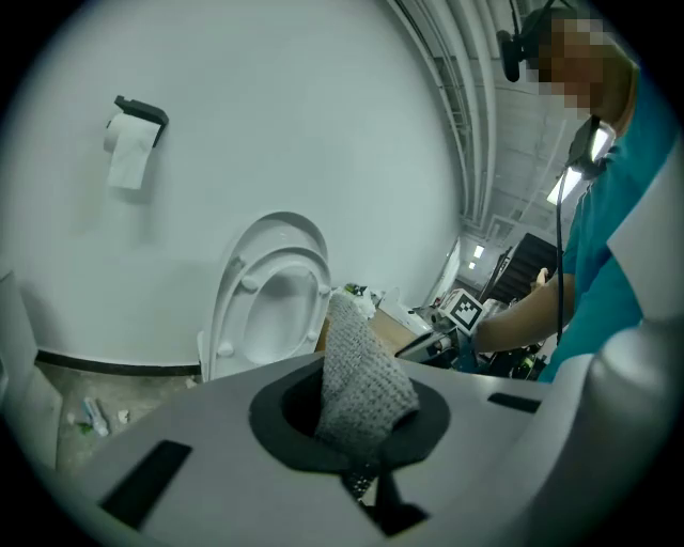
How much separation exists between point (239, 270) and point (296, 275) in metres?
0.184

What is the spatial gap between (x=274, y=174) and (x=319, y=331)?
629mm

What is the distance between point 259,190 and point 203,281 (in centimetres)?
41.5

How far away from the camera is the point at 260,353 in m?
0.445

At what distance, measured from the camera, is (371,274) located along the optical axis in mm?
1396

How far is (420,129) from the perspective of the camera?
38.20 inches

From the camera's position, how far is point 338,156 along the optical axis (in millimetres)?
692

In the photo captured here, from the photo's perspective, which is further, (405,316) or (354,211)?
(405,316)

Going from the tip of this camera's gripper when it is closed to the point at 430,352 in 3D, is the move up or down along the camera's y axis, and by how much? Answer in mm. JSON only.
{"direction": "down", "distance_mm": 98}

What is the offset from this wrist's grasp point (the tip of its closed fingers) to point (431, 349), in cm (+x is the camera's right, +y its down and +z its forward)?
(15.9, 9.3, 15.0)

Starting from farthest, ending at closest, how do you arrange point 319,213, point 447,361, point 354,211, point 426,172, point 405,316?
point 405,316 → point 426,172 → point 354,211 → point 319,213 → point 447,361

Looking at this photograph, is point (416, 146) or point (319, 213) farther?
point (416, 146)

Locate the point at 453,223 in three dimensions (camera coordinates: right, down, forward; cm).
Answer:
(208.3, -88.6, 257.5)

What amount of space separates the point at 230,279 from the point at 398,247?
1.467 m

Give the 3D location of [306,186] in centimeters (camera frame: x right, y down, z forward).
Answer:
(-15.8, -38.1, 66.2)

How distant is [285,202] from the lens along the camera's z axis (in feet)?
2.078

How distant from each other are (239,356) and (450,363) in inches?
19.86

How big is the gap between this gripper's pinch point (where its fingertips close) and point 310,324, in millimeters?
466

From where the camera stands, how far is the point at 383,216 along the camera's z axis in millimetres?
1140

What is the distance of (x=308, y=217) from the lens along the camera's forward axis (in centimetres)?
74.2

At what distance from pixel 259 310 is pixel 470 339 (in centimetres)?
52.5

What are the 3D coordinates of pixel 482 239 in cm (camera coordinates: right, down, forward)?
(353.0, -79.1, 323.3)

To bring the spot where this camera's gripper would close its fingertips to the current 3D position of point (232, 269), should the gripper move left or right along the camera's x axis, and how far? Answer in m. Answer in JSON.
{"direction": "left", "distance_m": 0.255}

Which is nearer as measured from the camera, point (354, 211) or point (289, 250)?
point (289, 250)

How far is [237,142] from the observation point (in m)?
0.403

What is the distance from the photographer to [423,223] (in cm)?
170.4

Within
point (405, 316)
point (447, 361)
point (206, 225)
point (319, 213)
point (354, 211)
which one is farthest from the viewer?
point (405, 316)
